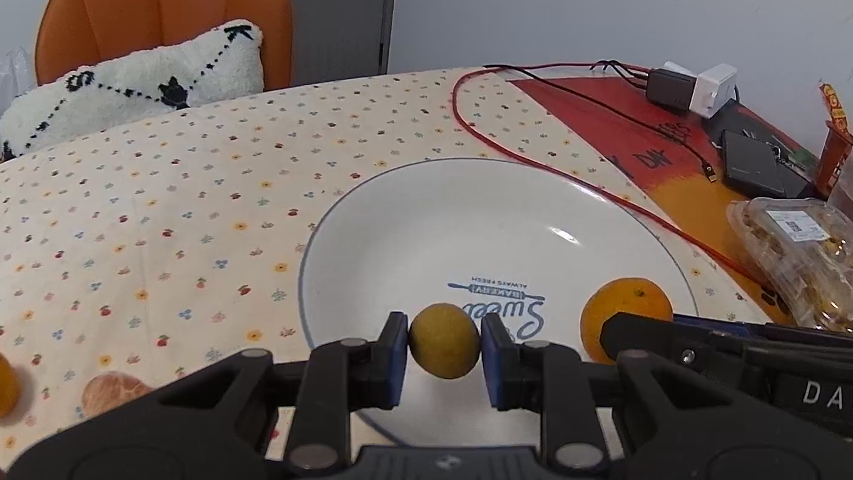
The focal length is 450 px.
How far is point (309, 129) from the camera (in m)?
0.377
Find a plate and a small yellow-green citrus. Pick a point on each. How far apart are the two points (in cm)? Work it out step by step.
Plate: at (356, 236), depth ~ 24.4 cm
Small yellow-green citrus: at (444, 341), depth ~ 13.8 cm
Offset across the image ~ 5.6 cm
Depth offset = 24.4 - 13.8 = 10.6 cm
Straight-line distance = sqrt(offset across the image**2 + depth offset**2) = sqrt(5.6**2 + 10.6**2) = 12.0 cm
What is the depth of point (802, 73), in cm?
57.1
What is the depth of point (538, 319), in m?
0.243
